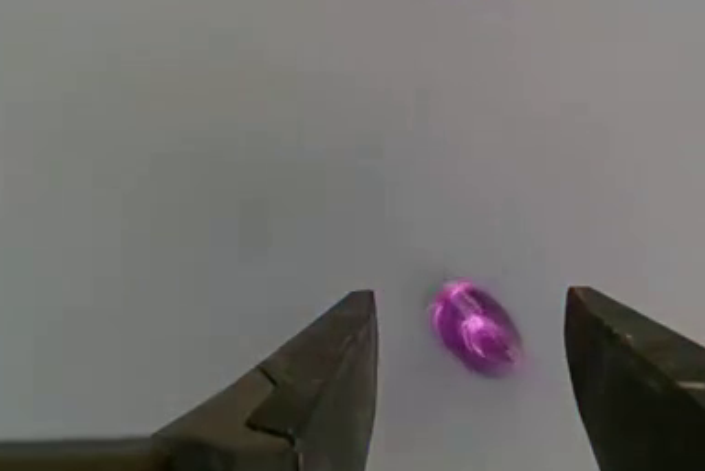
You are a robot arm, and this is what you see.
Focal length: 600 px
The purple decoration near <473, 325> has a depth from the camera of 12.7cm.
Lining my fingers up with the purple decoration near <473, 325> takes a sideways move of 0.3cm right.
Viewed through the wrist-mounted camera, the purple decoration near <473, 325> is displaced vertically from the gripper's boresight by 0.9cm down.
